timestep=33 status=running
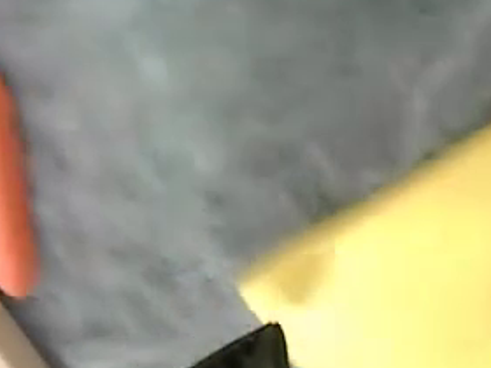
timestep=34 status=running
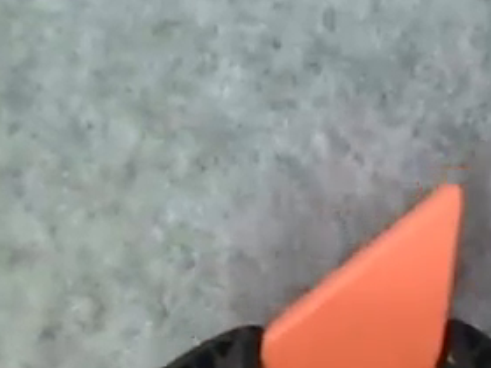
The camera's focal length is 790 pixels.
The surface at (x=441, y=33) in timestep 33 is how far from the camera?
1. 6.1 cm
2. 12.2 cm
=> 2. 12.2 cm
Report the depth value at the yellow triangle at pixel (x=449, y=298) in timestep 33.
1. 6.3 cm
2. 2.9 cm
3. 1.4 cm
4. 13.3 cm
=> 4. 13.3 cm
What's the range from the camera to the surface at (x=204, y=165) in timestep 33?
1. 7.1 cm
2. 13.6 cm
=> 2. 13.6 cm
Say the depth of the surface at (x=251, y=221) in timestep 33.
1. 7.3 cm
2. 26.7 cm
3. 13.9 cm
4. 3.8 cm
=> 3. 13.9 cm
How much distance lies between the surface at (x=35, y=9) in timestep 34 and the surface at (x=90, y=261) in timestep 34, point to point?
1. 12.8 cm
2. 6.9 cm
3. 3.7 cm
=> 3. 3.7 cm
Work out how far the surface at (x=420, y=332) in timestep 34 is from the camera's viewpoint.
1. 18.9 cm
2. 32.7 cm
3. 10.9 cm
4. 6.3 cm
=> 3. 10.9 cm
